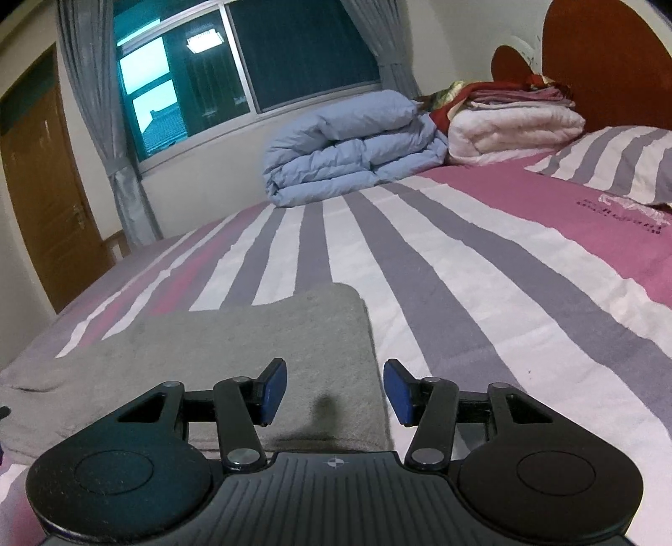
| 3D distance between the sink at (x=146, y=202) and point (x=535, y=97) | Not in view. |
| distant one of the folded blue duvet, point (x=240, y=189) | Point (x=240, y=189). |
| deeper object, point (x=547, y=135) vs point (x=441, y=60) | Point (x=441, y=60). |
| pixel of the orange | No orange in view. |
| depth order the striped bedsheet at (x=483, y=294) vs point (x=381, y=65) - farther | Point (x=381, y=65). |
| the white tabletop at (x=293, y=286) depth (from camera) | Not in this picture. |
